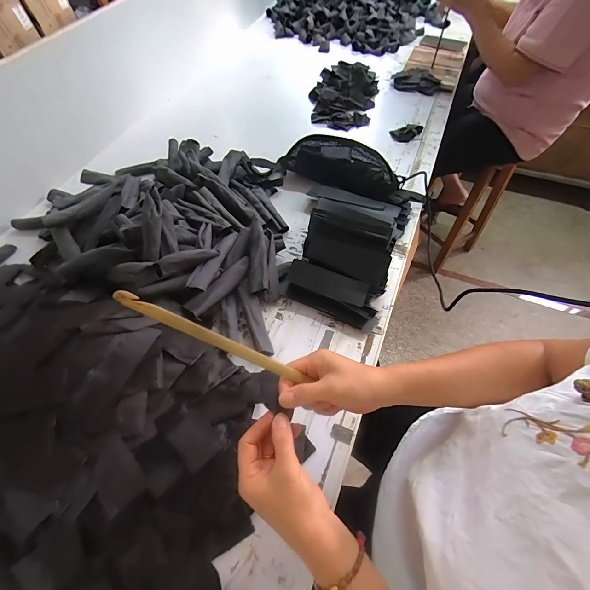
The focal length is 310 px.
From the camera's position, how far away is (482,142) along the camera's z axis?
3.338 feet

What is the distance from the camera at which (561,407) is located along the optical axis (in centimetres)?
23.6

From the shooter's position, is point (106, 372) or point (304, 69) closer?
point (106, 372)

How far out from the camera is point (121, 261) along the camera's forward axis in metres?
0.568

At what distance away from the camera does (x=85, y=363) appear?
0.445m

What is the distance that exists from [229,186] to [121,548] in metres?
0.646

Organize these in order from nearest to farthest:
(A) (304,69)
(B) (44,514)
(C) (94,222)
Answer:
1. (B) (44,514)
2. (C) (94,222)
3. (A) (304,69)

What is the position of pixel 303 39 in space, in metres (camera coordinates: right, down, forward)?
(0.031, -0.970, 1.185)

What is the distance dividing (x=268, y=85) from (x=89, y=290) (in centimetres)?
97.6

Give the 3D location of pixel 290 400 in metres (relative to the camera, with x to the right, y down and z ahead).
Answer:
(-0.005, 0.117, 0.344)

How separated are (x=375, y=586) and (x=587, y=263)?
2014 millimetres

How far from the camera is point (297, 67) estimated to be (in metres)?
1.119

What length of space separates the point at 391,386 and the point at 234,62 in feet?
4.073

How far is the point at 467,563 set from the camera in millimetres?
220

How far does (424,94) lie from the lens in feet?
3.331

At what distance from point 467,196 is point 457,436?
1.416 m

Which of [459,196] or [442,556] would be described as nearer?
[442,556]

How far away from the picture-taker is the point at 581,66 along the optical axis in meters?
0.808

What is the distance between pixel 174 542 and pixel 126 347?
0.876ft

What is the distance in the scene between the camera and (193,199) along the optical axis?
64.6 centimetres

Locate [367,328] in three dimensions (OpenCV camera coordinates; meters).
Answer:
(0.133, 0.061, 0.567)

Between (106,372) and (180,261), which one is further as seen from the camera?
(180,261)

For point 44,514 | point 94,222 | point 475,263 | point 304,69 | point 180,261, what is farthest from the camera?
point 475,263
